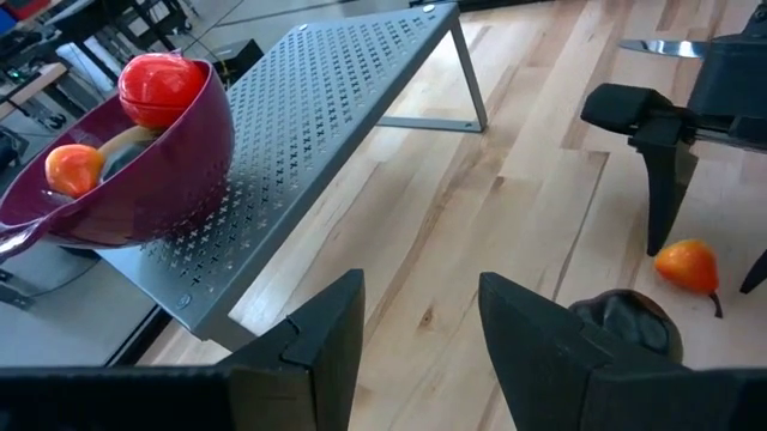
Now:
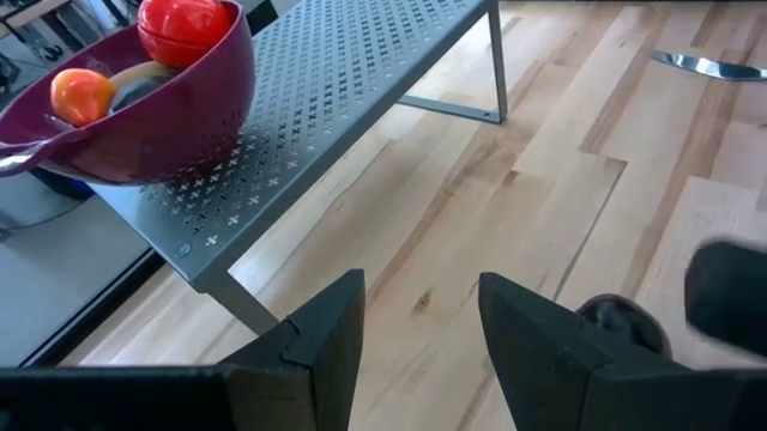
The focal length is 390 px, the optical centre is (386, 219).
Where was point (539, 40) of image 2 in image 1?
[510, 45]
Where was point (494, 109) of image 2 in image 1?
[474, 119]
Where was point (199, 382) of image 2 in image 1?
on the gripper
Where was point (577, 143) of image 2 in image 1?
[558, 140]
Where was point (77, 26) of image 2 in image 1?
[76, 94]
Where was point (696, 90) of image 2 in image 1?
[668, 72]
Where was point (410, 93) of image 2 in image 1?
[392, 115]
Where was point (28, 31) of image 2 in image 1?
[31, 105]
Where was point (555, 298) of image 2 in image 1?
[554, 297]
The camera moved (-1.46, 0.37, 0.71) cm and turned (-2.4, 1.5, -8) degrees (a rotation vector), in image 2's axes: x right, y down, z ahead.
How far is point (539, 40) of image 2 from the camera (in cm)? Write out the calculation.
Match in image 1: (510, 45)
Lens distortion: small
With the camera's turn undone = (510, 45) rotated by (2.4, -1.5, 8) degrees = (525, 45)
Parallax in x = 525 - 539 = -14 px
Pixels from centre = 525 - 386 = 139 px
Depth = (focal length * move right - pixels from centre * move ahead) / parallax = (390 * (-1.46) - 139 * 0.71) / (-14) = (-569.4 - 98.69) / (-14) = -668.09 / (-14) = 47.7 cm
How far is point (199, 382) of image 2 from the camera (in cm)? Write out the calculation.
Match in image 1: it moves with the camera, so can't triangulate
Depth by eye: about 3.5 cm
